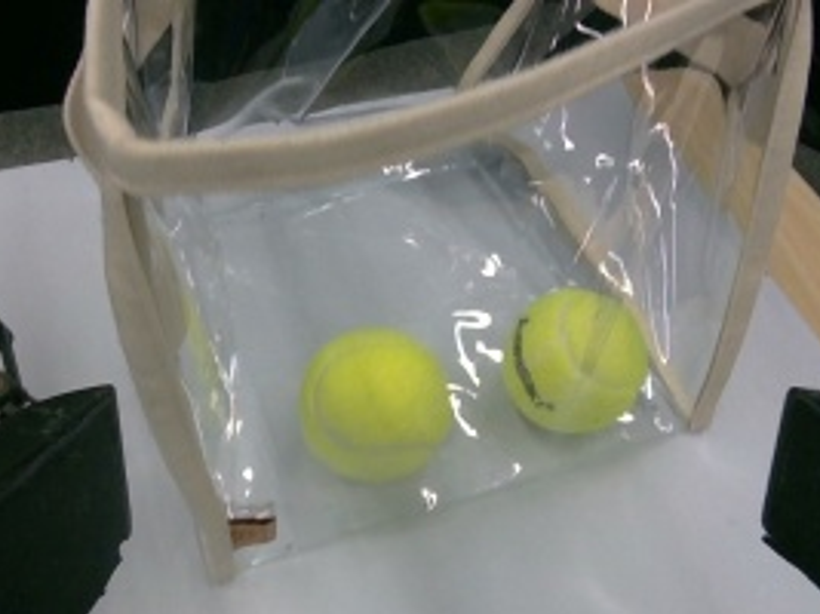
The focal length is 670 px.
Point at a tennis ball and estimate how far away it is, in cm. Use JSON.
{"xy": [373, 394], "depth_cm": 27.6}
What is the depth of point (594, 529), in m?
0.309
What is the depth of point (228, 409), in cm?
32.7
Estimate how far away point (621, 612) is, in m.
0.291
